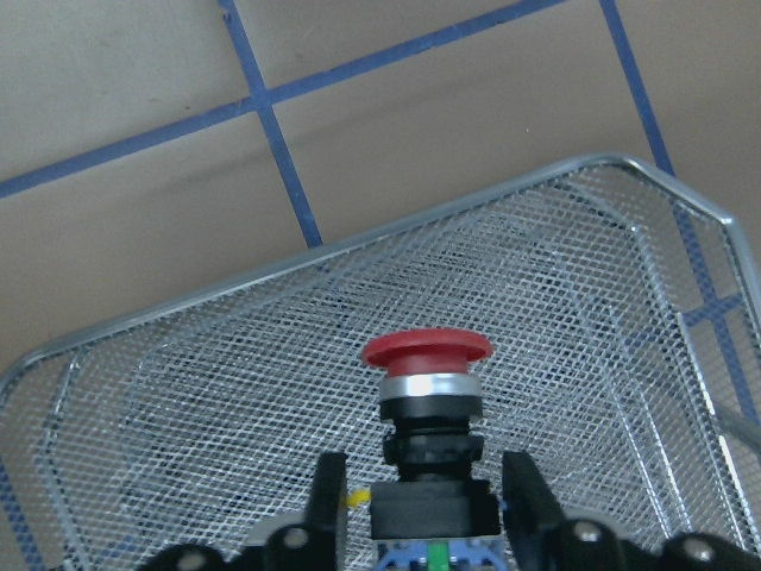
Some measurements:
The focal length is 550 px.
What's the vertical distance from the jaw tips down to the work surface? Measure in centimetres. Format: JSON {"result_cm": 20.2}
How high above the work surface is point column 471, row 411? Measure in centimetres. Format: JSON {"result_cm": 21.6}
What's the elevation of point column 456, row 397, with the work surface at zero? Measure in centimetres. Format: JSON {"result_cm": 21.6}
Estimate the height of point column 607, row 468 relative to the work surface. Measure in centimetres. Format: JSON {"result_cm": 1.6}
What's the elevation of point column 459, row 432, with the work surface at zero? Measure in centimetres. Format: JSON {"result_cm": 21.7}
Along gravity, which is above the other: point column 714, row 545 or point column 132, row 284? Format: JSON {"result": "point column 714, row 545"}
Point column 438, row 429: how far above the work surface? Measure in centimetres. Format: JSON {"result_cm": 21.7}
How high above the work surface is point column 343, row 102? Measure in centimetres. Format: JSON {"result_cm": 0.0}
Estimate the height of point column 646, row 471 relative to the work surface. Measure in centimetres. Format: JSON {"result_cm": 1.6}
